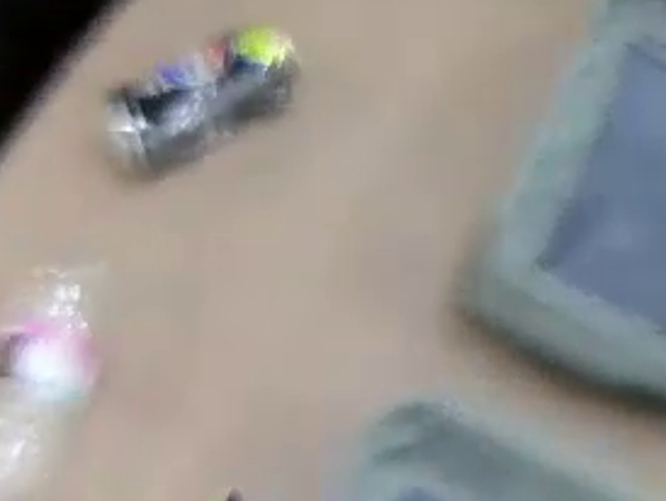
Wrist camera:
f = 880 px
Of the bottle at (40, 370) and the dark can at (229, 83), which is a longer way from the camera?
the dark can

